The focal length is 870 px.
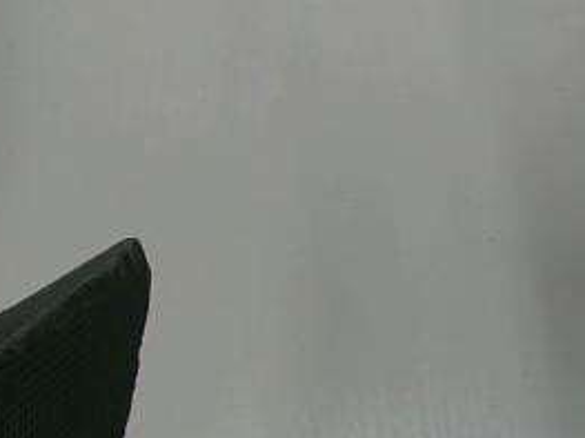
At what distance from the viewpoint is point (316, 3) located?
0.958 feet

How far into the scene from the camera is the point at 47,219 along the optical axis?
1.069 ft

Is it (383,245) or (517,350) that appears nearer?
(517,350)

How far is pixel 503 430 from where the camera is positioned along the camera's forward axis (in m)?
0.234

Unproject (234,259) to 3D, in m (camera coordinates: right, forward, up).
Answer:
(-0.018, 0.286, -0.012)

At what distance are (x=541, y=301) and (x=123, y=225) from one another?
147 mm

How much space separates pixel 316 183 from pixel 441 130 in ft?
0.143

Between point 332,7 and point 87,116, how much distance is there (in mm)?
102

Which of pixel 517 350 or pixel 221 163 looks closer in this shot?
pixel 517 350

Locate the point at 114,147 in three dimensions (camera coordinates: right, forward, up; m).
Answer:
(-0.063, 0.319, 0.026)

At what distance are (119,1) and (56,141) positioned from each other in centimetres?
5.8

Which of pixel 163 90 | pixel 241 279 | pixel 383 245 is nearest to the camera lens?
pixel 383 245

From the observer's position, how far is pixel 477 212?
25.1cm

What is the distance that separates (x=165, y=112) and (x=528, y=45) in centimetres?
13.0

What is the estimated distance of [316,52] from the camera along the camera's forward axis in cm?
28.8

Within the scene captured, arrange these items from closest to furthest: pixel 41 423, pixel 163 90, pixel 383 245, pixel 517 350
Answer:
pixel 41 423, pixel 517 350, pixel 383 245, pixel 163 90

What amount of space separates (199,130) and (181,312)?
62 mm

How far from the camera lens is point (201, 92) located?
0.307 m

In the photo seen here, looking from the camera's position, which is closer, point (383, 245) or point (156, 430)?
point (383, 245)

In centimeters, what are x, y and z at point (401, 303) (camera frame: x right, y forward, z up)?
(3.2, 25.6, -2.4)

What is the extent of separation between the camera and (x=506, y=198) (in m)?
0.247

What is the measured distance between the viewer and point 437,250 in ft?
0.833

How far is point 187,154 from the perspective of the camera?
0.303m
